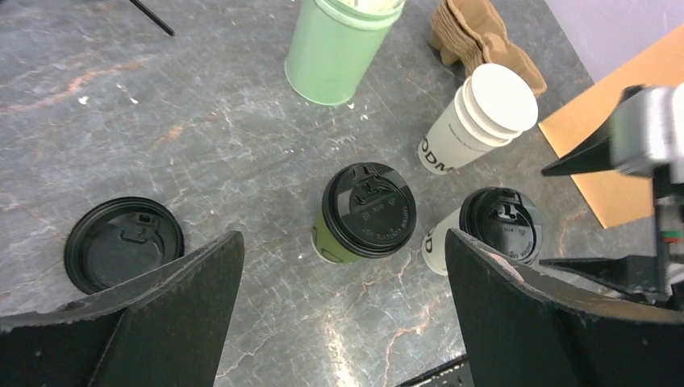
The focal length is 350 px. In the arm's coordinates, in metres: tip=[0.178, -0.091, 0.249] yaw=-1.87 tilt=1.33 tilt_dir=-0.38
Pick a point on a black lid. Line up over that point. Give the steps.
Black lid: at (124, 239)
Where the gripper would land: (268, 306)
Error right in the image ≈ -0.138 m
Error up in the image ≈ 0.050 m
Image right, in the arm's axes = (cos(yaw), sin(yaw)) = (cos(-1.87), sin(-1.87)) = (-0.295, -0.956)
Image up, in the arm's axes = (-sin(yaw), cos(yaw)) = (0.956, -0.295)
Move = error right × image right + error up × image up = -0.138 × (-0.295, -0.956) + 0.050 × (0.956, -0.295) = (0.089, 0.117) m
Target = tip + move = (0.178, -0.091) + (0.089, 0.117) = (0.267, 0.026) m
Length of the move = √(0.089² + 0.117²) = 0.147 m
Lined up before moving (within 0.02 m)? 0.147 ≥ 0.02, so no
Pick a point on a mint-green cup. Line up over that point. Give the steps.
Mint-green cup: at (338, 36)
Where the gripper would land: (268, 306)
Error right in the image ≈ 0.034 m
Error up in the image ≈ 0.265 m
Image right, in the arm's axes = (cos(yaw), sin(yaw)) = (cos(-1.87), sin(-1.87)) = (-0.295, -0.956)
Image up, in the arm's axes = (-sin(yaw), cos(yaw)) = (0.956, -0.295)
Move = error right × image right + error up × image up = 0.034 × (-0.295, -0.956) + 0.265 × (0.956, -0.295) = (0.243, -0.111) m
Target = tip + move = (0.178, -0.091) + (0.243, -0.111) = (0.421, -0.202) m
Length of the move = √(0.243² + (-0.111)²) = 0.267 m
Lined up before moving (within 0.02 m)? 0.267 ≥ 0.02, so no
